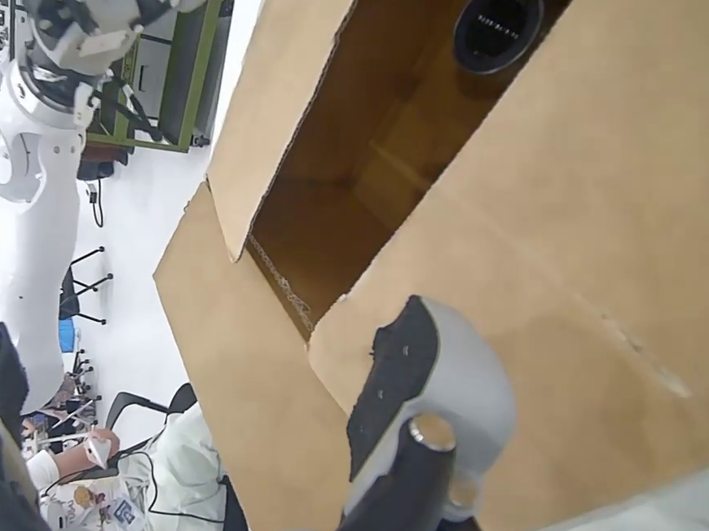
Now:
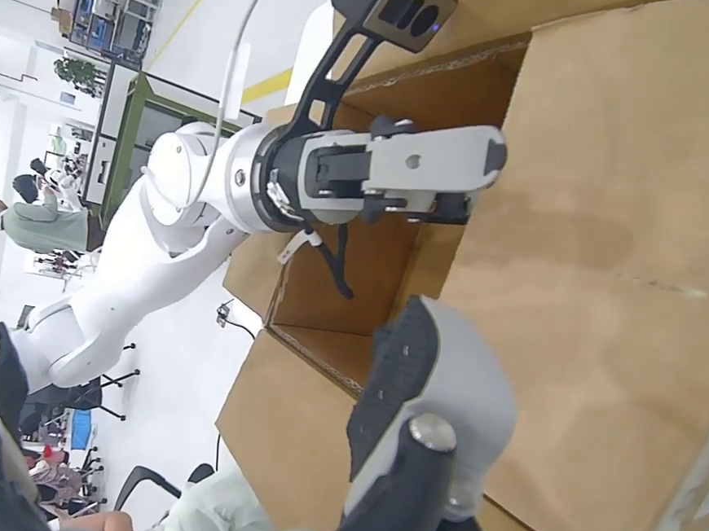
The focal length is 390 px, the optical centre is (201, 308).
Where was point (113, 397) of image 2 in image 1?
[91, 302]
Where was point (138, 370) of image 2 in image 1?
[110, 273]
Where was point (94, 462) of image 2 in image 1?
[83, 364]
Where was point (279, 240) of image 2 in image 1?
hidden
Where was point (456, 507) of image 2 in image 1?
on the gripper
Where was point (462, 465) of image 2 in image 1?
on the gripper
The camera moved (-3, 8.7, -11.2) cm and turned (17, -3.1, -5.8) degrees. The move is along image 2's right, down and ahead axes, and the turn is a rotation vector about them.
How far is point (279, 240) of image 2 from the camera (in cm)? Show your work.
In image 1: hidden, so can't triangulate
Depth by eye ≈ 40.5 cm
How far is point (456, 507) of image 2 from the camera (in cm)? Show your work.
In image 1: it moves with the camera, so can't triangulate
Depth by eye ≈ 7.1 cm
